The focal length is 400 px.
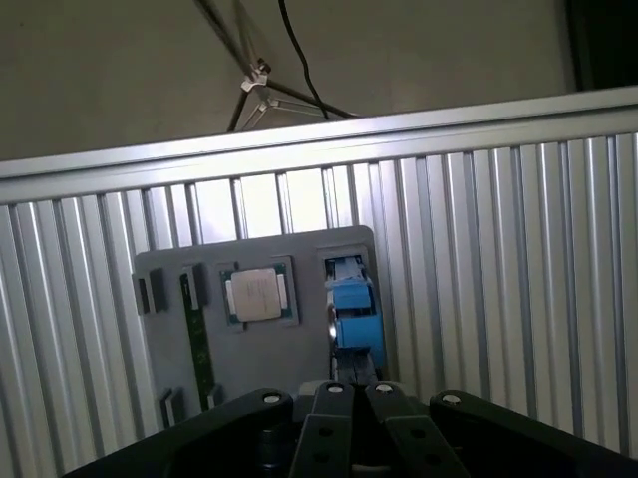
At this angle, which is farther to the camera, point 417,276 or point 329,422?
point 417,276

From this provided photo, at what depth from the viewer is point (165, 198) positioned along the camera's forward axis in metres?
0.339

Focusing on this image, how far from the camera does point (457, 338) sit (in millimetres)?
346

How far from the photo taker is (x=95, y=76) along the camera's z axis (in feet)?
3.769

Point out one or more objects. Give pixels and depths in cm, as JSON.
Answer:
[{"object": "disk", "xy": [354, 311], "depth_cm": 20.2}]

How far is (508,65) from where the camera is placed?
1089mm

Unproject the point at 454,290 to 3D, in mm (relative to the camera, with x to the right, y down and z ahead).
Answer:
(118, 40, 344)

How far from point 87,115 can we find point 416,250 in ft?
3.892

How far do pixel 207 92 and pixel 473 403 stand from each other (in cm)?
119.3

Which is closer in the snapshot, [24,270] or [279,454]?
[279,454]

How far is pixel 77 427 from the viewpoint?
0.353m

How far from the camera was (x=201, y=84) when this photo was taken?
1.138 meters

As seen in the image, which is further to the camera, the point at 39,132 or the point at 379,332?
the point at 39,132

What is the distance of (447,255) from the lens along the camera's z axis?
1.119 ft

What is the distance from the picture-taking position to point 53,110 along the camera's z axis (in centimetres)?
116.2

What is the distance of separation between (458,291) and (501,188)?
96 mm

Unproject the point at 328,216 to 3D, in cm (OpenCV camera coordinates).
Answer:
(0.9, -2.4, 34.0)

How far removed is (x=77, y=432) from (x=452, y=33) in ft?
3.986
